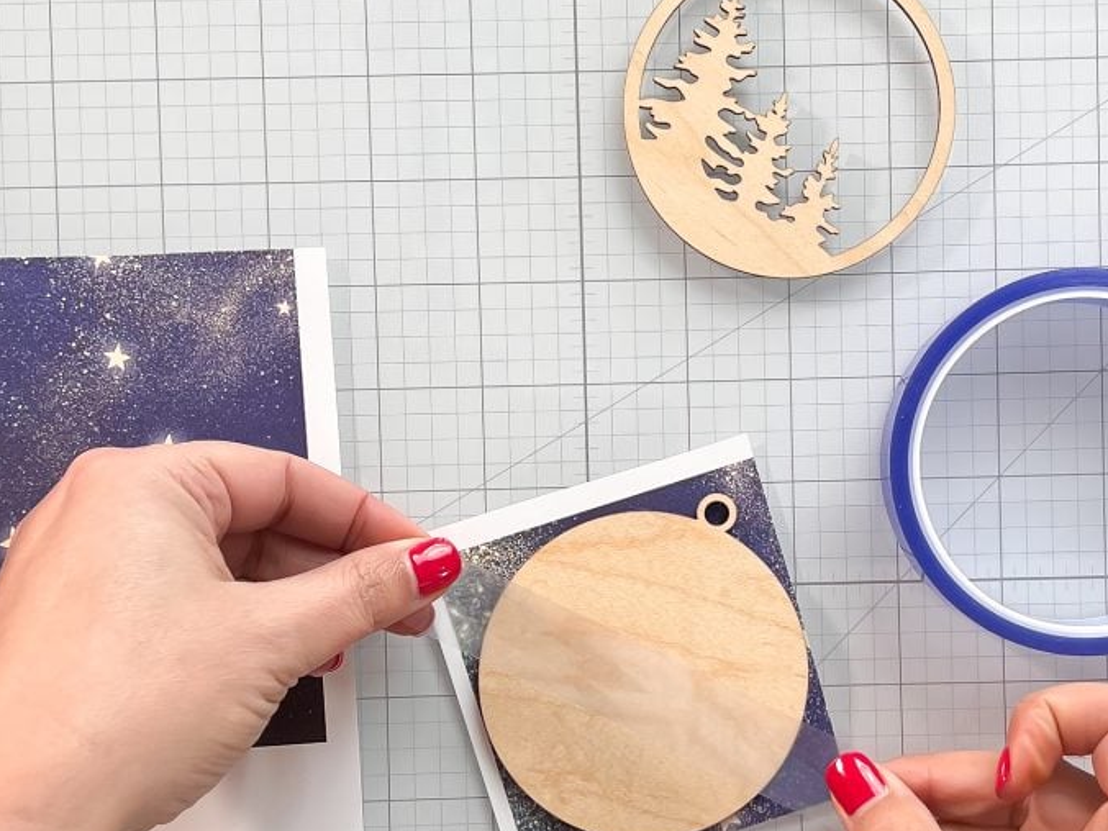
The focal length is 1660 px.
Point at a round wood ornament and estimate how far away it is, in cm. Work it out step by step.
Location: (643, 676)
Edges: (548, 810), (741, 546)
Apparent size = sqrt((741 - 548)**2 + (810 - 546)**2) = 327 px
Physical size ~ 7.8 cm
Depth = focal length * physical size / apparent size = 1660 * 7.8 / 327 = 39.6 cm
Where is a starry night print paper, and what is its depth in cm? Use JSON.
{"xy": [499, 564], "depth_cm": 40.1}
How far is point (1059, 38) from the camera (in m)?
0.405
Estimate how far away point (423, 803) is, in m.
0.407
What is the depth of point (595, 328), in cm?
40.6
